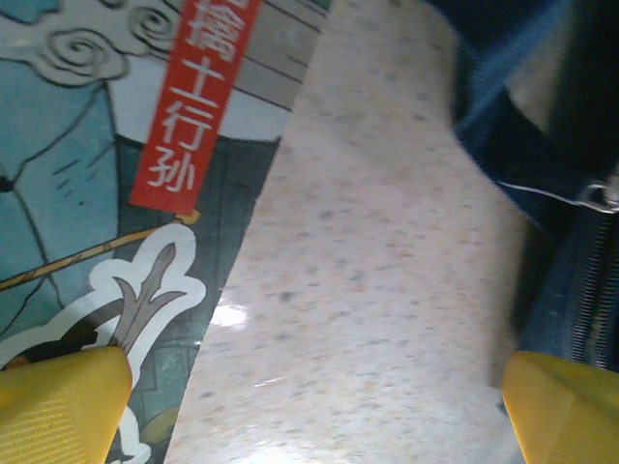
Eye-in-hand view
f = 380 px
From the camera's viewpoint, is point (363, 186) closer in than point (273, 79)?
no
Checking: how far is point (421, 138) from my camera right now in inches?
5 in
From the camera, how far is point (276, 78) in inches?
3 in
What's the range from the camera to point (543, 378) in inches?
3 in
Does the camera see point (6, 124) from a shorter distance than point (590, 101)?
yes
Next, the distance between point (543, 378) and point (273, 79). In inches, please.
3 in
